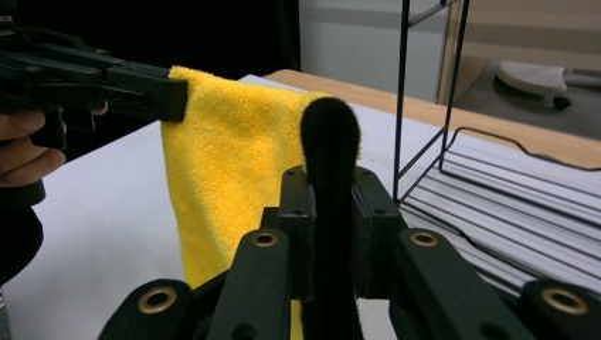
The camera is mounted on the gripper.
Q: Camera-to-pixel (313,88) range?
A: 64.1 centimetres
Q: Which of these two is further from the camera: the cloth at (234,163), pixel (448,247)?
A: The cloth at (234,163)
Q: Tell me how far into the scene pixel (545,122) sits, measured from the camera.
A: 143.1 centimetres
